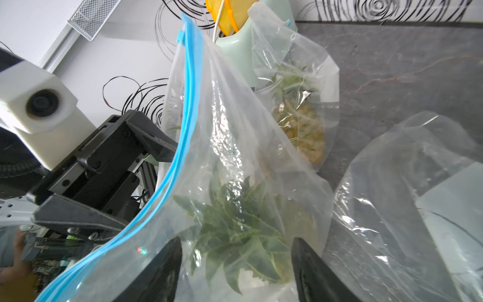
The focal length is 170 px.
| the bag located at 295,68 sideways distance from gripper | Right 9.9 cm. |
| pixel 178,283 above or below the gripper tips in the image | Below. |
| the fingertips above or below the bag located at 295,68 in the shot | Below. |
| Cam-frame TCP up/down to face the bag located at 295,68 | Up. |
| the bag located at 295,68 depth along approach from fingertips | 25.4 cm. |
